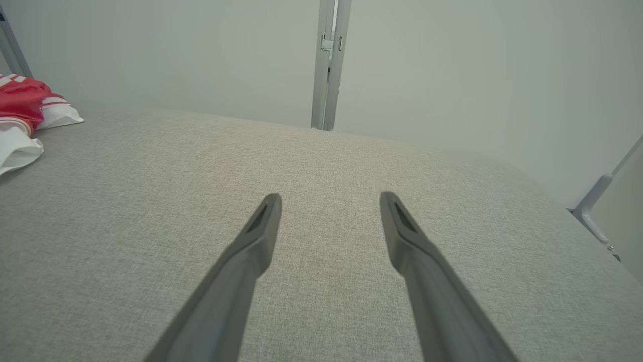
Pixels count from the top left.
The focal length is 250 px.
From this vantage point, how far off is the spot at (x=114, y=60) in mm?
748
When you look at this picture and think about how far things are from the camera, which would you say is nearer, the spot at (x=381, y=251) or the spot at (x=77, y=113)?
spot at (x=381, y=251)
In this picture, how far from the camera is the spot at (x=572, y=336) in mm?
192
What's the z-distance of the spot at (x=465, y=90) from the camera in mm?
710
Looking at this photo, what's the depth of the spot at (x=444, y=204) in mm?
311
Is the spot at (x=86, y=178) out past 150 mm from the camera?
Yes.
